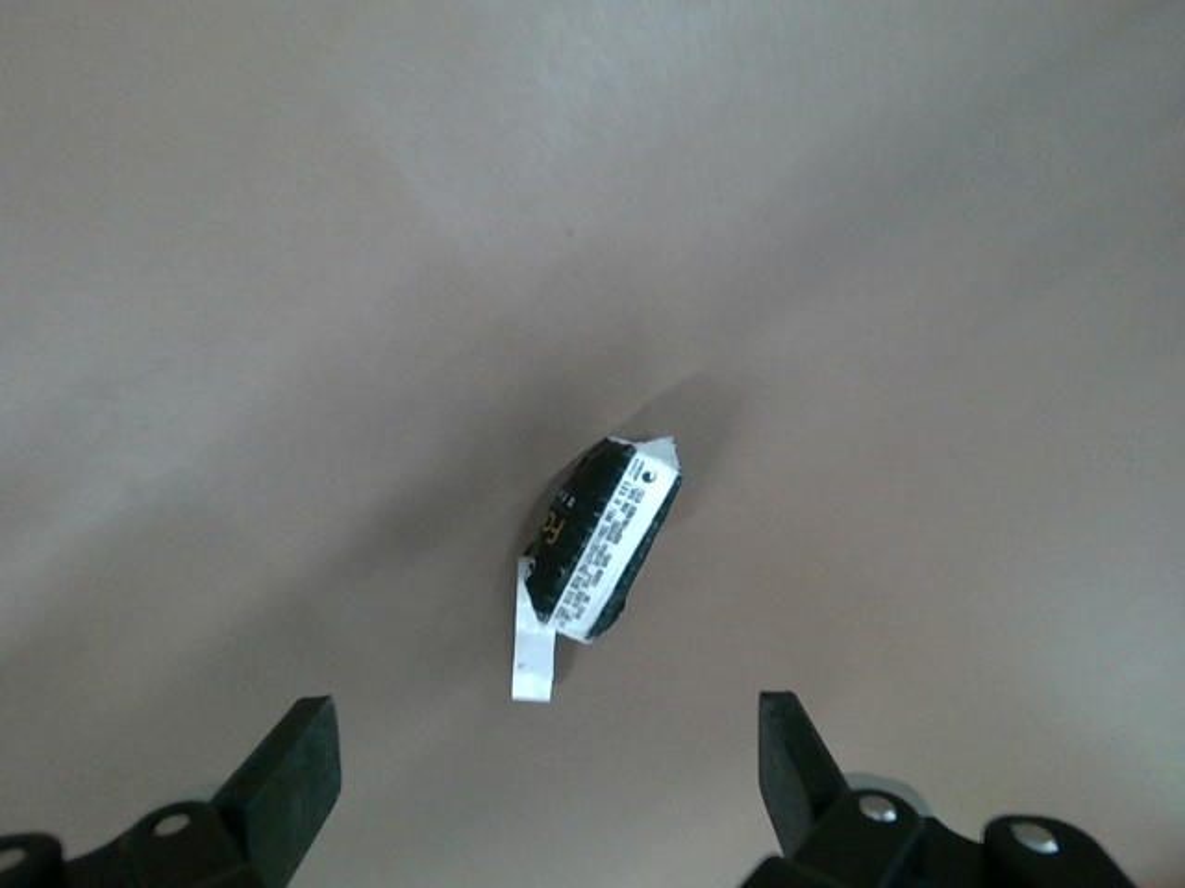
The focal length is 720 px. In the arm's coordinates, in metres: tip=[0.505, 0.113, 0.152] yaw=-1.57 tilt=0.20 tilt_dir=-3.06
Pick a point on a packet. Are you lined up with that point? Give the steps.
Packet: pixel (600, 537)
Where the gripper would land: (561, 488)
Offset right in the picture ≈ 0.015 m
Offset up in the picture ≈ -0.010 m
Picture right, in the arm's axes = (cos(yaw), sin(yaw)) = (cos(-1.57), sin(-1.57)) = (0.001, -1.000)
Picture up, in the arm's axes = (-sin(yaw), cos(yaw)) = (1.000, 0.001)
Move = offset right · picture right + offset up · picture up = 0.015 · (0.001, -1.000) + (-0.010) · (1.000, 0.001) = (-0.010, -0.015) m
Goal = tip + move = (0.505, 0.113) + (-0.010, -0.015) = (0.495, 0.098) m
Distance to move = √((-0.010)² + (-0.015)²) = 0.018 m
Lined up (within 0.02 m)? 0.018 < 0.02, so yes
